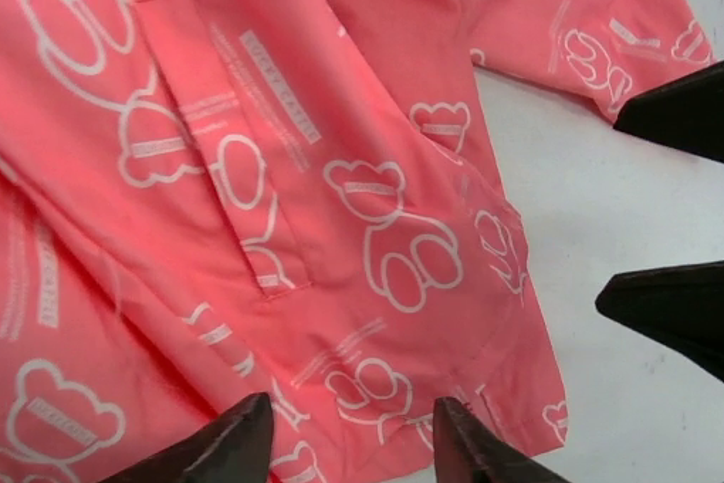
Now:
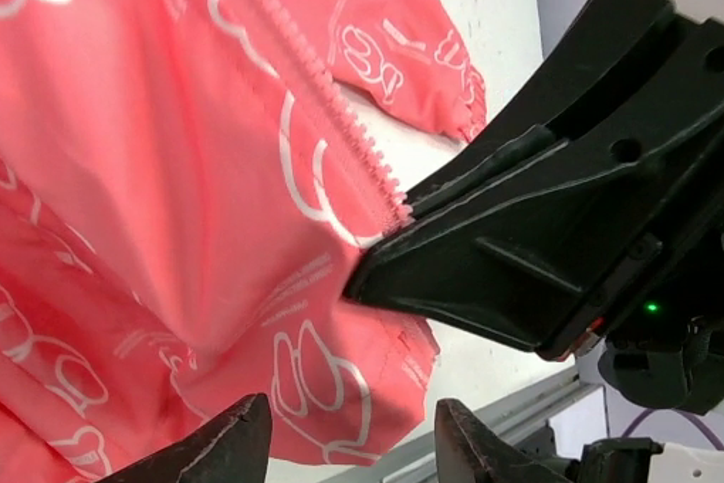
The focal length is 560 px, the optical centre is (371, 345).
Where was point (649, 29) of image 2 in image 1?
out of view
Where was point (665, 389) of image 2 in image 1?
out of view
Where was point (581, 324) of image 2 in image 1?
moved
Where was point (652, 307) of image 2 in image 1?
out of view
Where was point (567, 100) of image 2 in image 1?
moved
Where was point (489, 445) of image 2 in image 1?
on the gripper
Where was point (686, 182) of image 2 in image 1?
out of view
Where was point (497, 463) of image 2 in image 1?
on the gripper
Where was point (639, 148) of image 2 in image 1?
out of view
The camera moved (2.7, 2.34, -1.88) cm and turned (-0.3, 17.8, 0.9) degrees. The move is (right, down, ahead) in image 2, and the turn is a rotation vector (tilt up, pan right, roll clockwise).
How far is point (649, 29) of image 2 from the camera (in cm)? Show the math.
Same point in image 1: out of view, so can't triangulate
Depth by eye ≈ 15.0 cm
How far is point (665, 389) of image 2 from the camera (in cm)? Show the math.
Same point in image 1: out of view, so can't triangulate
Depth by eye ≈ 27.4 cm
